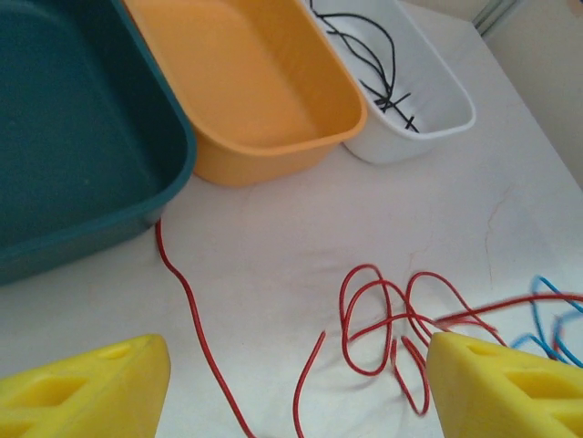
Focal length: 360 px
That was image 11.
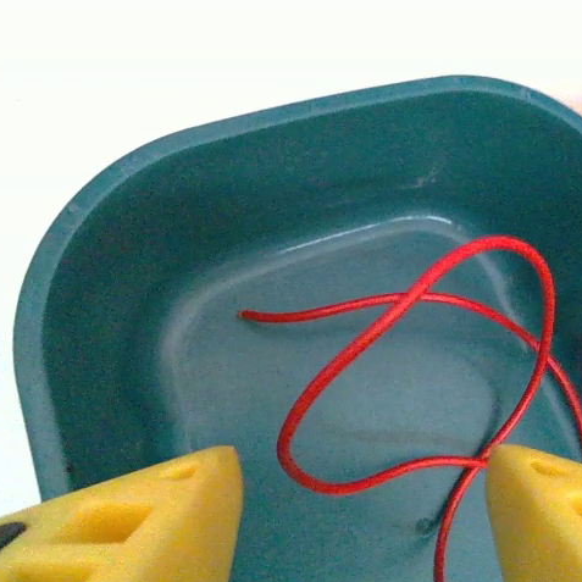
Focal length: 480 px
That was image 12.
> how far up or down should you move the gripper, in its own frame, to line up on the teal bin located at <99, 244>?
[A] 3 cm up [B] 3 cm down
[A] 3 cm up
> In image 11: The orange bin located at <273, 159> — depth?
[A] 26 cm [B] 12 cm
[A] 26 cm
